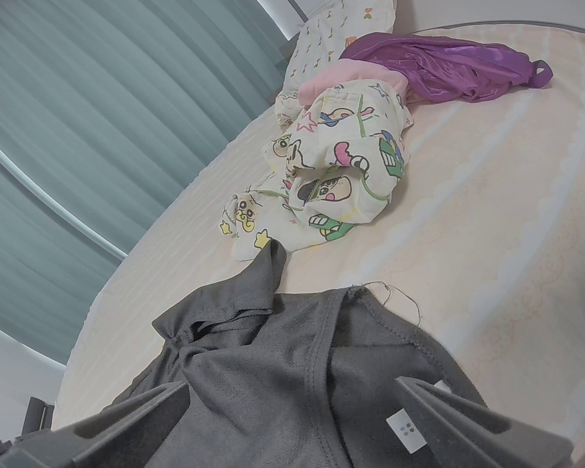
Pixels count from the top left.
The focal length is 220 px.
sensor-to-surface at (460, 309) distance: 4.1 in
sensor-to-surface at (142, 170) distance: 48.7 in
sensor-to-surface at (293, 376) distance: 4.5 in
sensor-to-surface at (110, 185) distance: 46.3 in
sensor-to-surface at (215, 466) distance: 3.8 in
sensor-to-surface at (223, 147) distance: 55.0 in
